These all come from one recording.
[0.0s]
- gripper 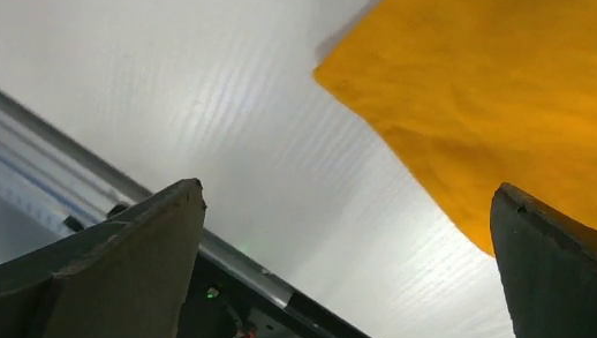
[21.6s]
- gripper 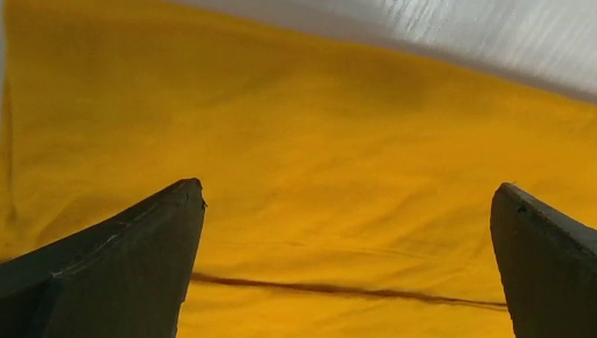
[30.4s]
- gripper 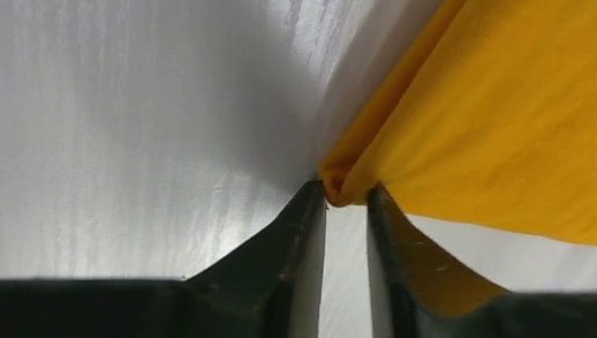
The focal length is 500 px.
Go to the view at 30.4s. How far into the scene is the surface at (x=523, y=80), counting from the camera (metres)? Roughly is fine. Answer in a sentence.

The camera sees the surface at (x=523, y=80) at a depth of 0.14 metres.

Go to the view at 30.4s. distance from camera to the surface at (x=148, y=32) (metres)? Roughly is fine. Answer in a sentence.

Seen from the camera, the surface at (x=148, y=32) lies at a depth of 0.11 metres.

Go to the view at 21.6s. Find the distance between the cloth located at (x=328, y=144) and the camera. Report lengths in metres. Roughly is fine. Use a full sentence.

The distance from the camera to the cloth located at (x=328, y=144) comes out to 0.19 metres.

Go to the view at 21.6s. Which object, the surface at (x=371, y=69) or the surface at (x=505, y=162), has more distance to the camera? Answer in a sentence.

Seen from the camera, of the surface at (x=371, y=69) and the surface at (x=505, y=162) the further one is the surface at (x=505, y=162).

